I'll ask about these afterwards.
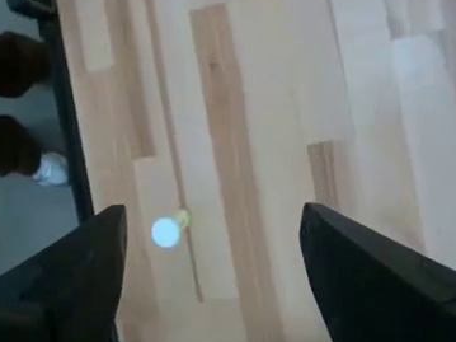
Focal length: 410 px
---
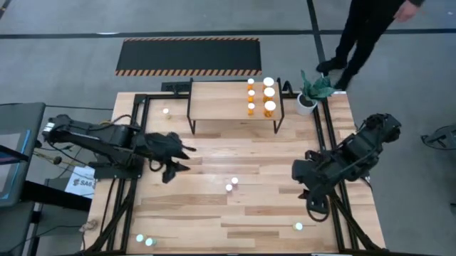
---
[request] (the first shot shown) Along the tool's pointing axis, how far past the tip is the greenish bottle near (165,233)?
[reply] 22.3 cm.
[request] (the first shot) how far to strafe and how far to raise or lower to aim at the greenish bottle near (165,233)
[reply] 2.0 cm left; 14.3 cm down.
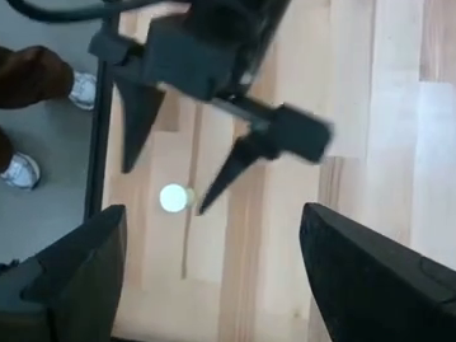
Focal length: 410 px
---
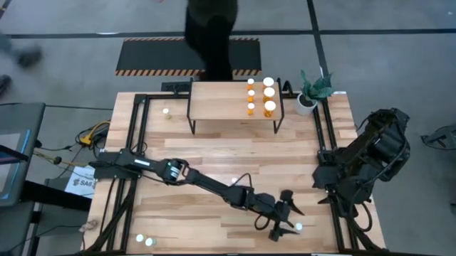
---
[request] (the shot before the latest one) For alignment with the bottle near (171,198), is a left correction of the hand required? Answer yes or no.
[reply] Yes.
